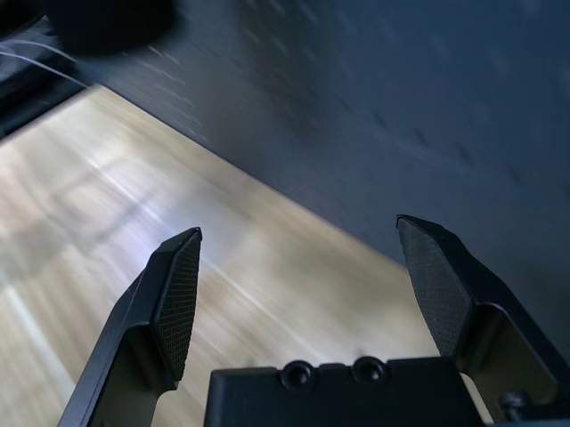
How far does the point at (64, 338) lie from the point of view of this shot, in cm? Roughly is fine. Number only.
28
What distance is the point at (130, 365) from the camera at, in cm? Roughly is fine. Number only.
8
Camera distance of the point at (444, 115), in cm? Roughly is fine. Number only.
16
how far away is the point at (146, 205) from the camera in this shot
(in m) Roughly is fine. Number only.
0.36
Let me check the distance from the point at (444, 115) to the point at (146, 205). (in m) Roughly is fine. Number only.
0.29
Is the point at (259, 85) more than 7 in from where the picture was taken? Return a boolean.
true
